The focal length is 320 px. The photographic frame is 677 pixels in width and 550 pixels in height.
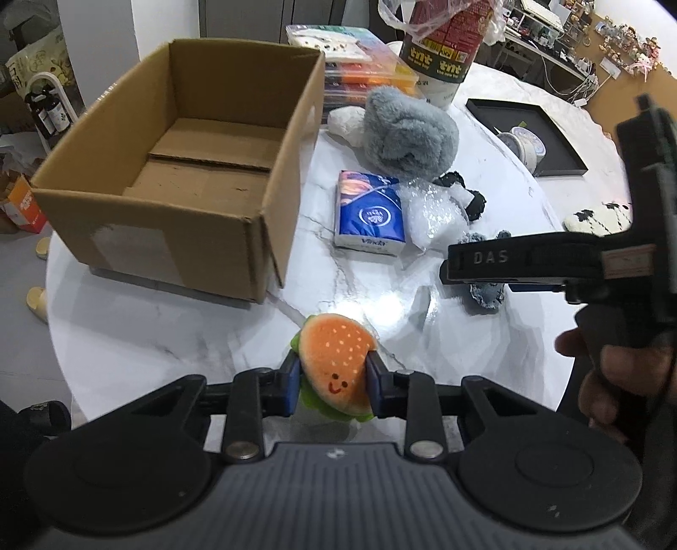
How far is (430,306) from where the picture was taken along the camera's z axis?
0.235m

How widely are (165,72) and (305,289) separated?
0.249 metres

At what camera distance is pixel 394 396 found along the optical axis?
0.320 feet

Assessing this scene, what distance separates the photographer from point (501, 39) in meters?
0.265

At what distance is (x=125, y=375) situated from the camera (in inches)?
6.82

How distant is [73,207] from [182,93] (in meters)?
0.202

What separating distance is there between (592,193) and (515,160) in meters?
0.857

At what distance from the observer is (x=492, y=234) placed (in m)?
0.284

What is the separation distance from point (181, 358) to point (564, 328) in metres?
0.337

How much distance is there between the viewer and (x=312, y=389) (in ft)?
0.438

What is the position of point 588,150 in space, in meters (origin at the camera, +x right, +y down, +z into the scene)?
(1.195, -0.622, 1.010)

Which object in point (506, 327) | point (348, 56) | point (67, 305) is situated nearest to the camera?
point (67, 305)

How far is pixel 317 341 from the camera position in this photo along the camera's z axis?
0.460ft

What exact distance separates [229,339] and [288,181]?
10.8 centimetres

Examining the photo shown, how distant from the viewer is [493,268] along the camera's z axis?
13.6 centimetres

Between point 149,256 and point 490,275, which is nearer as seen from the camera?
point 490,275

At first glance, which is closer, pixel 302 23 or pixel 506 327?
pixel 506 327

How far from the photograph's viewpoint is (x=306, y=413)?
185 mm

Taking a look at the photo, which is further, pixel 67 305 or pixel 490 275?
pixel 67 305

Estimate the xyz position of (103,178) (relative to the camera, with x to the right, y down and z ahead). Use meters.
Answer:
(-0.178, -0.081, 0.185)

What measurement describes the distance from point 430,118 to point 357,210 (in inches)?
4.01

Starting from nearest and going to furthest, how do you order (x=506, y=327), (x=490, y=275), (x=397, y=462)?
(x=397, y=462) < (x=490, y=275) < (x=506, y=327)

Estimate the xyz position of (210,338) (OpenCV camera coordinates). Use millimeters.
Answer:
(-82, 37, 196)
